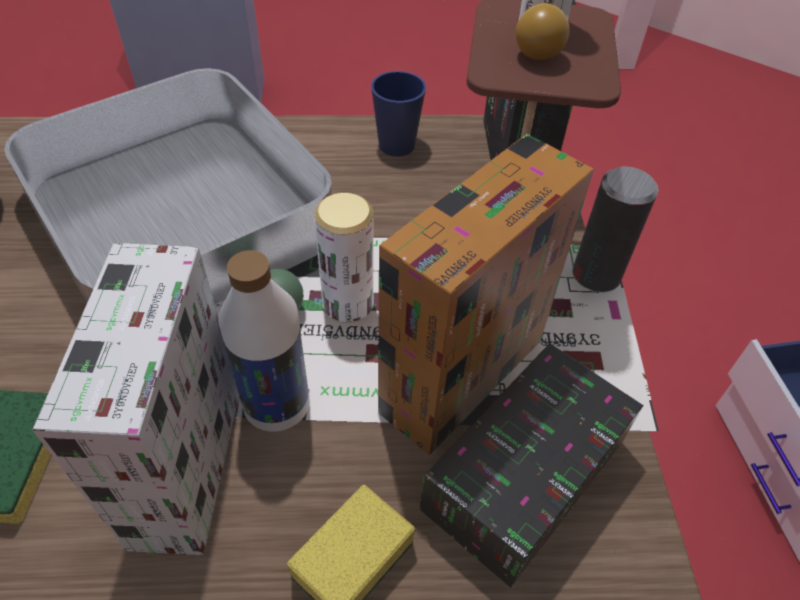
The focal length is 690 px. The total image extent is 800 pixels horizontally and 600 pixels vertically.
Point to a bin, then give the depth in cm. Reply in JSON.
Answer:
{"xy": [171, 177], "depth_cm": 83.2}

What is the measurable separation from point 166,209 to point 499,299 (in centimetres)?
45.5

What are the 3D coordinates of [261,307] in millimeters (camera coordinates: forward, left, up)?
(508, 102, -6)

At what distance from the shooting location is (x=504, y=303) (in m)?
0.535

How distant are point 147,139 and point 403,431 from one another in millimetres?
524

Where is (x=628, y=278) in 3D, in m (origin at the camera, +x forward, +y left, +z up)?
(1.944, -0.646, 0.061)

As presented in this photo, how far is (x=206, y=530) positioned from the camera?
0.553 m

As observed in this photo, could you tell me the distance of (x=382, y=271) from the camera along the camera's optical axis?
482mm

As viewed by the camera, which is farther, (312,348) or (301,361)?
(312,348)

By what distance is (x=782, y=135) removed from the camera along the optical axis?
94.26 inches

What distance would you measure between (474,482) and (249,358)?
19.7cm

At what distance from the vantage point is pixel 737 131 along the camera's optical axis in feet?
7.879

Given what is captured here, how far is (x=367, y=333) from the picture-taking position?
2.277ft

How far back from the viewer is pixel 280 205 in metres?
0.806

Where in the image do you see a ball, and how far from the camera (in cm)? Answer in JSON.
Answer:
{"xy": [542, 31], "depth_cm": 53.9}

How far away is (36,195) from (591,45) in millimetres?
635

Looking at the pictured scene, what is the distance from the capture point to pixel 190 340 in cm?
48.6

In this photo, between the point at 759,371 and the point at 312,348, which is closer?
the point at 312,348

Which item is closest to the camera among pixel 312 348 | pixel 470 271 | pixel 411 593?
pixel 470 271
